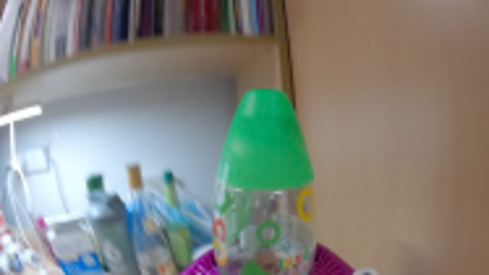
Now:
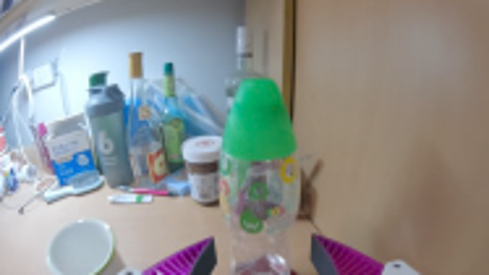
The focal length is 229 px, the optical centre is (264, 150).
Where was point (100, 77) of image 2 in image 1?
[97, 181]
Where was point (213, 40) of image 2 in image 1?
[206, 135]
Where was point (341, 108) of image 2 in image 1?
[350, 222]
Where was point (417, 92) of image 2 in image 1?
[426, 213]
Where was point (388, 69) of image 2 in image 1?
[397, 190]
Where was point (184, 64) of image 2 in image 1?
[180, 161]
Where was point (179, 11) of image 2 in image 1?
[170, 105]
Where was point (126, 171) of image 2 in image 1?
out of view
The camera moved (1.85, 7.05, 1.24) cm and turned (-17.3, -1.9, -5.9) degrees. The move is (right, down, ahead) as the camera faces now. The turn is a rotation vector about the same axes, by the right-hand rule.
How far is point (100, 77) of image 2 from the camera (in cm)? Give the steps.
Match in image 1: (97, 181)
Lens distortion: too large to triangulate
Depth ≈ 40.4 cm
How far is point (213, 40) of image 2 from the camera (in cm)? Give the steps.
Match in image 1: (206, 135)
Lens distortion: too large to triangulate
Depth ≈ 63.4 cm
